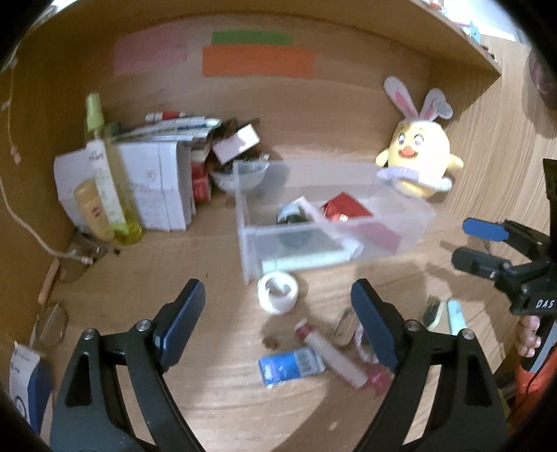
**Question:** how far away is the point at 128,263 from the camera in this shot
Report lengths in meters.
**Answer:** 0.235 meters

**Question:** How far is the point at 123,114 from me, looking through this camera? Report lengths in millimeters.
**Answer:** 290 millimeters

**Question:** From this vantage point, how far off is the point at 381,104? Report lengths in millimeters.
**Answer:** 392 millimeters

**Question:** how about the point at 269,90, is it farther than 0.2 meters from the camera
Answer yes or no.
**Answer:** Yes

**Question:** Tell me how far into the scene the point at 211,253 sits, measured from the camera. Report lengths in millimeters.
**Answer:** 265 millimeters

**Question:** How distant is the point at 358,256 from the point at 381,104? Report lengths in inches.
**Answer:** 14.6 inches

